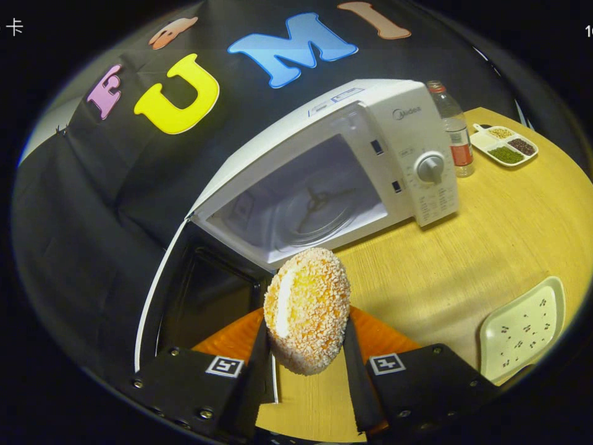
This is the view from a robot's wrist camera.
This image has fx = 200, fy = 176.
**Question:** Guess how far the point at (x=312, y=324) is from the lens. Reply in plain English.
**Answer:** I'd estimate 102 millimetres.

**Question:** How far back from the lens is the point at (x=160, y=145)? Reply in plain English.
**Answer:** 569 millimetres from the camera.

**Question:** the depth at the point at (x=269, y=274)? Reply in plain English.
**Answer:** I'd say 403 millimetres.

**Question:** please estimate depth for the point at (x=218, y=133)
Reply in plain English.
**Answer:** Roughly 575 millimetres.

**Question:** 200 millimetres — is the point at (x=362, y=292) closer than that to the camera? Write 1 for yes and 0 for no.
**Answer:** 0

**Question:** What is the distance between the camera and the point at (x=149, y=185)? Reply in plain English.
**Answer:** Its depth is about 643 millimetres.

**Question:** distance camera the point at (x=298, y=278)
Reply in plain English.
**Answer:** Maybe 120 millimetres.

